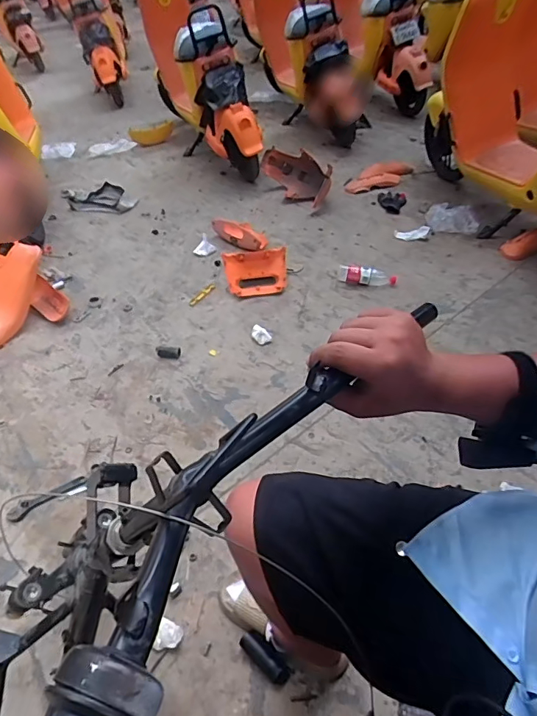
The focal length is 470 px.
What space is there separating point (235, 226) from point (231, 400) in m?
0.952

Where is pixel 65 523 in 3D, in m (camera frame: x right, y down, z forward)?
(-0.492, 0.403, 1.136)

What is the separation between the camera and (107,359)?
1.577 m

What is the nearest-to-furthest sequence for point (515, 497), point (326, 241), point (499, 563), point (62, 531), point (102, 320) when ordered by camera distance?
1. point (499, 563)
2. point (515, 497)
3. point (62, 531)
4. point (102, 320)
5. point (326, 241)

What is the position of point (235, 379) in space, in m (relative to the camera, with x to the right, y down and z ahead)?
(-0.103, 0.068, 1.468)

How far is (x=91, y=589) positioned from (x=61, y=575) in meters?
0.087

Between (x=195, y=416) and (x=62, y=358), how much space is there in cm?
56.2

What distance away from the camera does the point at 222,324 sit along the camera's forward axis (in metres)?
1.673

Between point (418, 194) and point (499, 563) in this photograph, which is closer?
point (499, 563)

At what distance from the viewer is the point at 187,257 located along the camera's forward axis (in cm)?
201.9

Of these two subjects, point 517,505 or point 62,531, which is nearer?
point 517,505

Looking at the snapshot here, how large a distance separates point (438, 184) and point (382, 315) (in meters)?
2.307

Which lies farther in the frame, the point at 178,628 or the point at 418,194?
the point at 418,194

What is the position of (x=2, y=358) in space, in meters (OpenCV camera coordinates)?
(-0.908, 0.001, 1.596)

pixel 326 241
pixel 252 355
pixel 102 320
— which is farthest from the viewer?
pixel 326 241

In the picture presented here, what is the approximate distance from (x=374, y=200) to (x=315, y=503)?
2107 mm

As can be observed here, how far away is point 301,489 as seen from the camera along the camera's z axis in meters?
0.561

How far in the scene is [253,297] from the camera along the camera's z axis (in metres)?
1.781

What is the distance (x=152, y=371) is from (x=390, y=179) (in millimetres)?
1739

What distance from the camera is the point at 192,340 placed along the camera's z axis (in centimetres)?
162.4

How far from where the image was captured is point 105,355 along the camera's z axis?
1595 mm

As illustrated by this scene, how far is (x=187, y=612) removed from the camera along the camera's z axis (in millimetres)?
981

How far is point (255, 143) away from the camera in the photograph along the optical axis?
2.336 m
